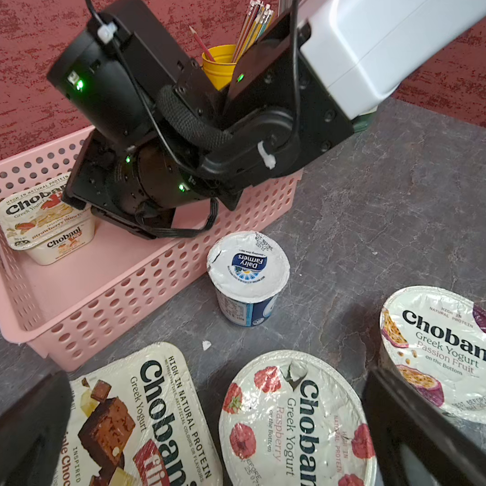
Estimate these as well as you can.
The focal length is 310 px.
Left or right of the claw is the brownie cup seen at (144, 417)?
left
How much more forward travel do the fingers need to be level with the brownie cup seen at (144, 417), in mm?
68 mm
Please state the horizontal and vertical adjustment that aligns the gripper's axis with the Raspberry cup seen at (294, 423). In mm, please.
right by 51 mm, then down by 122 mm
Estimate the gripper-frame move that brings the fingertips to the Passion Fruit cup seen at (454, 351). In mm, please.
right by 176 mm, then down by 101 mm, then forward by 95 mm
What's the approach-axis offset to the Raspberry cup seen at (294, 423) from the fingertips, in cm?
6.0 cm
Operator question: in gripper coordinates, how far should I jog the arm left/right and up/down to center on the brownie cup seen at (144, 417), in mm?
left by 51 mm, then down by 129 mm
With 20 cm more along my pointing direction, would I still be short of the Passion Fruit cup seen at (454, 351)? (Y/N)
N
